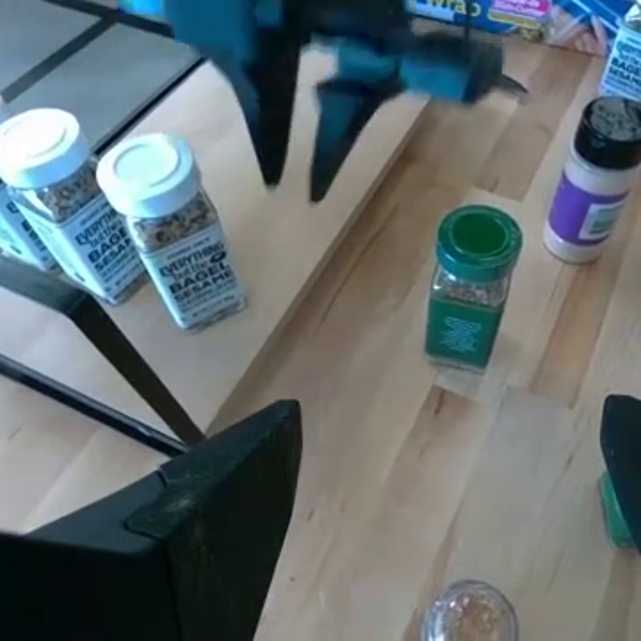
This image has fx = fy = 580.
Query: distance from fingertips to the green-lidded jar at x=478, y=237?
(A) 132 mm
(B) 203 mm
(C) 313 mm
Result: B
